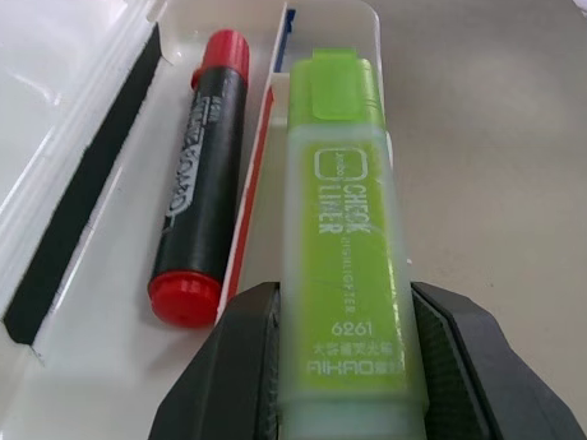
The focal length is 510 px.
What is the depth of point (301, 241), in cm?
9.6
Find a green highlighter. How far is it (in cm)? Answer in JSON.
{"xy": [346, 249], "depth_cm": 9.4}
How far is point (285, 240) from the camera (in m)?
0.100
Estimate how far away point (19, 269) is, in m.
0.121
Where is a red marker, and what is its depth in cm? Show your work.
Position in the image: (198, 198)
Edges: (176, 172), (238, 185)
Apparent size = √((238 - 176)² + (185 - 172)²) = 63 px
True size ≈ 1.7 cm
Depth = focal length × true size / apparent size = 510 × 1.7 / 63 = 13.8 cm
